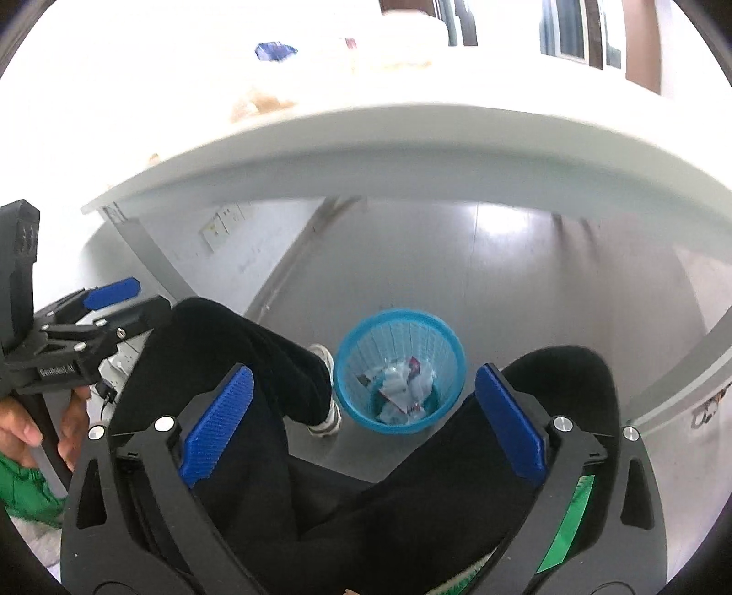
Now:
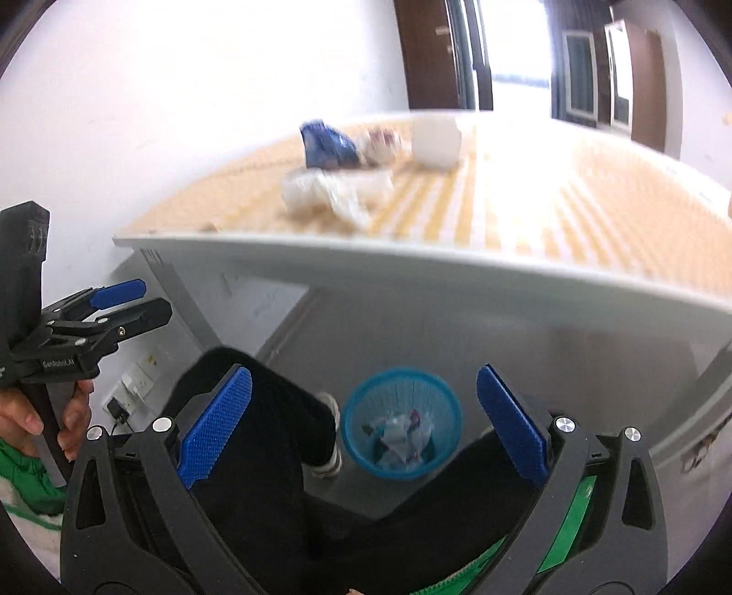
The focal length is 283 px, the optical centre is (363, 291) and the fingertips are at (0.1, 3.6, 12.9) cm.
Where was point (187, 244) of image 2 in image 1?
[138, 181]
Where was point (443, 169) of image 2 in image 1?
[415, 68]
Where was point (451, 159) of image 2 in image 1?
[423, 55]
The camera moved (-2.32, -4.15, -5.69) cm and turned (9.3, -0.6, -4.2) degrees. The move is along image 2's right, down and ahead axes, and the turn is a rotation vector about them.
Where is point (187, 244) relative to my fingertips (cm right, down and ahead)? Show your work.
In image 1: (138, 181)
Lens distortion: too large to triangulate
Depth by eye ≈ 27.7 cm
Right of the camera ≈ -20.4 cm
Down from the camera ≈ -5.4 cm
Offset = (right, down, depth) − fingertips = (-20.4, -5.4, 27.7) − (0.1, 3.6, 12.9) = (-20.5, -9.0, 14.8) cm
Would the fingertips close on that exact spot? no
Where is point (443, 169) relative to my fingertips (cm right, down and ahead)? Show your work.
In image 1: (415, 68)
Lens distortion: too large to triangulate
Depth by eye ≈ 30.5 cm
Right of the camera ≈ 9.5 cm
Down from the camera ≈ -14.5 cm
Offset = (right, down, depth) − fingertips = (9.5, -14.5, 30.5) − (0.1, 3.6, 12.9) = (9.4, -18.1, 17.6) cm
Would the fingertips close on that exact spot? no
